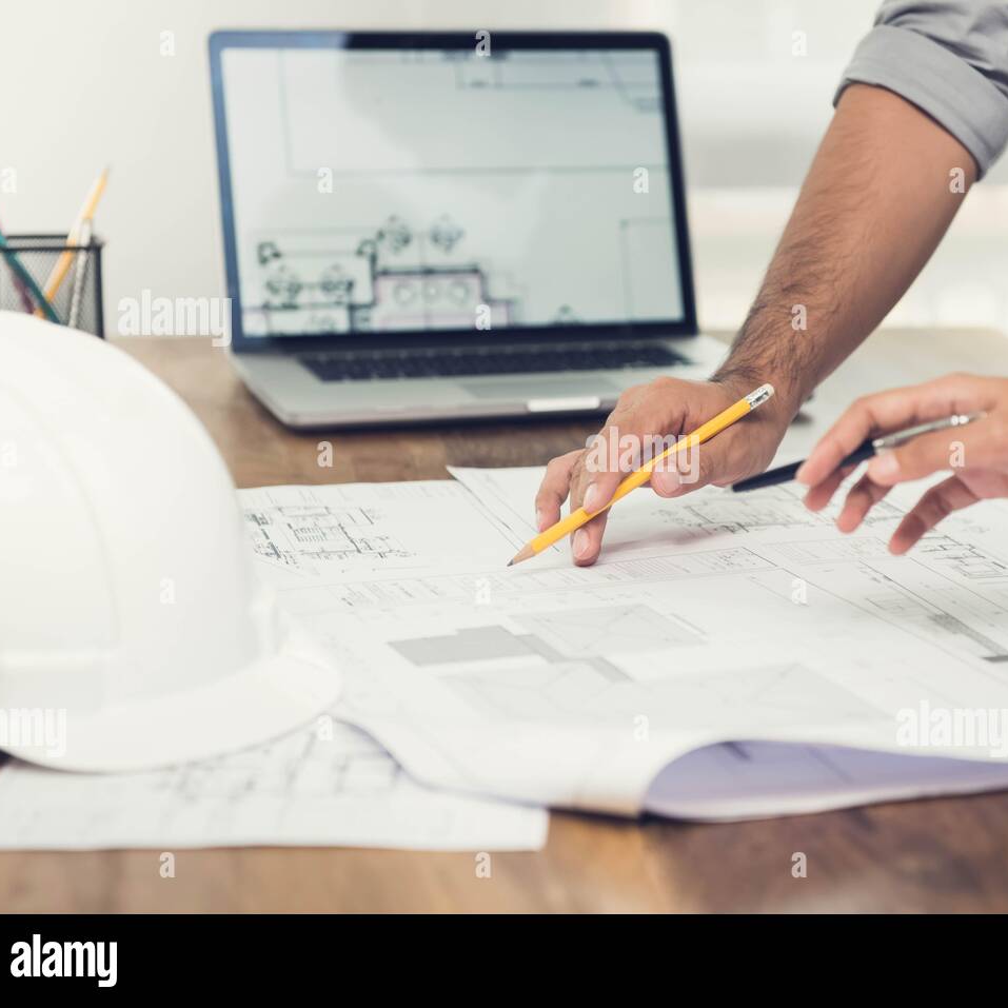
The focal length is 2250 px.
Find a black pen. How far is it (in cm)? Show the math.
Position in the image: (860, 452)
Endpoints: (733, 488), (983, 414)
Apparent span = sqrt((983 - 733)**2 + (488 - 414)**2) = 261 px
Real span ~ 12.3 cm
Depth = focal length * real span / apparent span = 2250 * 12.3 / 261 = 106.0 cm
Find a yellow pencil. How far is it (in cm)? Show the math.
Position in the image: (644, 473)
Endpoints: (510, 566), (770, 388)
Apparent span = sqrt((770 - 510)**2 + (566 - 388)**2) = 315 px
Real span ~ 16.5 cm
Depth = focal length * real span / apparent span = 2250 * 16.5 / 315 = 117.9 cm
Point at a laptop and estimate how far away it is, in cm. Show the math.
Position in the image: (452, 220)
Endpoints: (222, 196), (687, 250)
Apparent span = sqrt((687 - 222)**2 + (250 - 196)**2) = 468 px
Real span ~ 34.7 cm
Depth = focal length * real span / apparent span = 2250 * 34.7 / 468 = 166.8 cm
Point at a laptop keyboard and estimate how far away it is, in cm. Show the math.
Position in the image: (482, 361)
Endpoints: (304, 364), (685, 359)
Apparent span = sqrt((685 - 304)**2 + (364 - 359)**2) = 381 px
Real span ~ 27.6 cm
Depth = focal length * real span / apparent span = 2250 * 27.6 / 381 = 163.0 cm
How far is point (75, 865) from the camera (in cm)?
86.6
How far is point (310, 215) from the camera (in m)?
1.637
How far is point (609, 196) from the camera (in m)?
1.715
